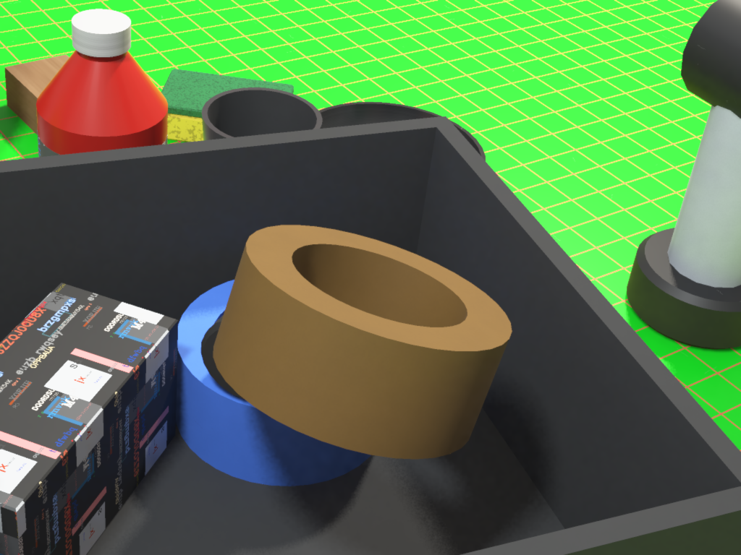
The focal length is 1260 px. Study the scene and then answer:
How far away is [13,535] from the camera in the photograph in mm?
488

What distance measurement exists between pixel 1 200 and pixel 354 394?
0.231 m

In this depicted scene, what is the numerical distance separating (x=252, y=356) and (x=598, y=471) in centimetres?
18.1

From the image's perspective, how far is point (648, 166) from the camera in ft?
3.003

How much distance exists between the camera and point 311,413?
475 mm

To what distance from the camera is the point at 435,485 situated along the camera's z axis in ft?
2.037

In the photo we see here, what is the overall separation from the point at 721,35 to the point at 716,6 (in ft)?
0.062

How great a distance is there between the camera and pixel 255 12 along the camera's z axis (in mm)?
1058

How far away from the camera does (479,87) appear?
3.246 feet

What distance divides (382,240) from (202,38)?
1.218ft

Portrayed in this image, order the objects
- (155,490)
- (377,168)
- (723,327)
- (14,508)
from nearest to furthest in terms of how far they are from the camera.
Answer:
(14,508), (155,490), (377,168), (723,327)

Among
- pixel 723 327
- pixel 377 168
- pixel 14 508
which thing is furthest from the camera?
pixel 723 327

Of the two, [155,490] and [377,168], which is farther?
[377,168]

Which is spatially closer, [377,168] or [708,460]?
[708,460]

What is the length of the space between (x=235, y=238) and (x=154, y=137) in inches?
2.72

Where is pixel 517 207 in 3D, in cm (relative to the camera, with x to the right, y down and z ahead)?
(7.2, -3.4, 61.8)

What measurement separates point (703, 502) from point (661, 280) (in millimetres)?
287

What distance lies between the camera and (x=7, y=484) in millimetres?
490

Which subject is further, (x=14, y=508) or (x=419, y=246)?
(x=419, y=246)

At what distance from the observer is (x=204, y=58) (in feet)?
3.212

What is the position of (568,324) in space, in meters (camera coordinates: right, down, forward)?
(0.091, 0.021, 0.576)

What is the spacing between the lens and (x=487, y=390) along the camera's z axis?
50.9 cm

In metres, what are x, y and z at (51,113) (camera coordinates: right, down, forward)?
(-0.166, -0.086, 0.654)
